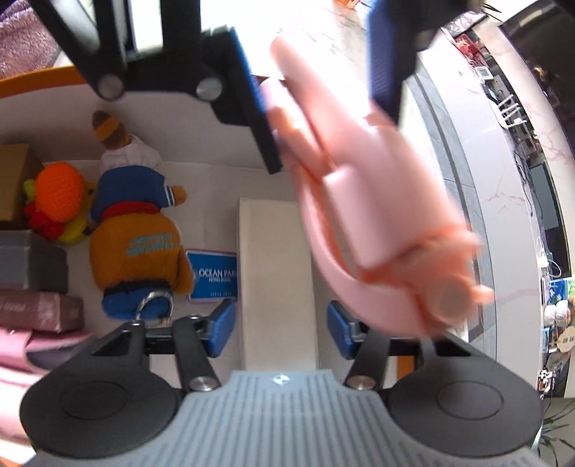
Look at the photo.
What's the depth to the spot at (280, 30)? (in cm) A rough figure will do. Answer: around 31 centimeters
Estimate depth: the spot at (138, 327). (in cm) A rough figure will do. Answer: around 8 centimeters
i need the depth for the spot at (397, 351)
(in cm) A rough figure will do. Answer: around 8 centimeters
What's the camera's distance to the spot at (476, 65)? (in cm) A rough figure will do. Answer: around 118 centimeters
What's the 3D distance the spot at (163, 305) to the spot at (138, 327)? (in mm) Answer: around 93 millimeters
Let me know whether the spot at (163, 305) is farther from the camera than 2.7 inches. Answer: yes
